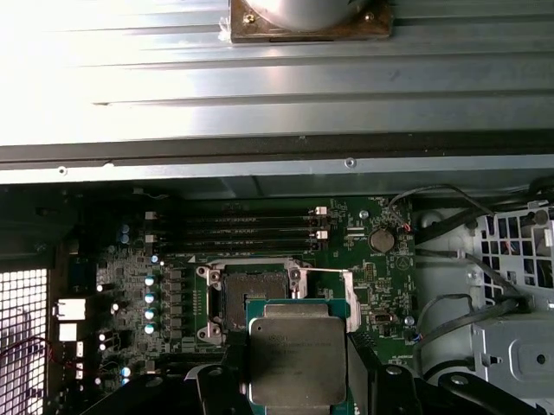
The cpu @ (297, 360) — depth? I need it in cm.
=> ~15.1 cm
Could you work out the distance between the cpu @ (297, 360) and point (362, 66)? I need it in cm.
=> ~28.9 cm
I want to know how far point (341, 284) is from point (179, 239). I need it in cm.
=> ~15.0 cm
